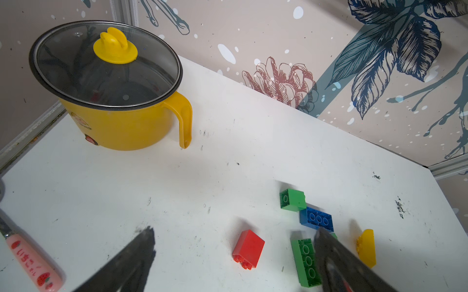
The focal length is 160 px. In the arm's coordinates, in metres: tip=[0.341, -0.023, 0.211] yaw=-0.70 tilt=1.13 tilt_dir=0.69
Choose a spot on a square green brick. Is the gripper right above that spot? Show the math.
Square green brick: pixel (291, 197)
Going straight down, the gripper lands at: (185, 256)
Offset right in the picture ≈ 0.183 m
Offset up in the picture ≈ 0.093 m
Picture right, in the arm's axes = (cos(yaw), sin(yaw)) = (cos(-0.70), sin(-0.70)) = (0.765, -0.644)
Picture up, in the arm's axes = (-sin(yaw), cos(yaw)) = (0.644, 0.765)
Move = offset right × picture right + offset up × picture up = 0.183 × (0.765, -0.644) + 0.093 × (0.644, 0.765) = (0.200, -0.047) m
Goal = tip + move = (0.341, -0.023) + (0.200, -0.047) = (0.541, -0.070) m
Length of the move = √(0.200² + (-0.047)²) = 0.205 m
Lined up (within 0.02 m)? 0.205 ≥ 0.02, so no
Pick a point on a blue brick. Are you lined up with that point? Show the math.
Blue brick: pixel (316, 219)
Going straight down, the gripper lands at: (185, 256)
Offset right in the picture ≈ 0.244 m
Offset up in the picture ≈ 0.061 m
Picture right, in the arm's axes = (cos(yaw), sin(yaw)) = (cos(-0.70), sin(-0.70)) = (0.765, -0.644)
Picture up, in the arm's axes = (-sin(yaw), cos(yaw)) = (0.644, 0.765)
Move = offset right × picture right + offset up × picture up = 0.244 × (0.765, -0.644) + 0.061 × (0.644, 0.765) = (0.226, -0.110) m
Goal = tip + move = (0.341, -0.023) + (0.226, -0.110) = (0.567, -0.133) m
Length of the move = √(0.226² + (-0.110)²) = 0.251 m
Lined up (within 0.02 m)? 0.251 ≥ 0.02, so no
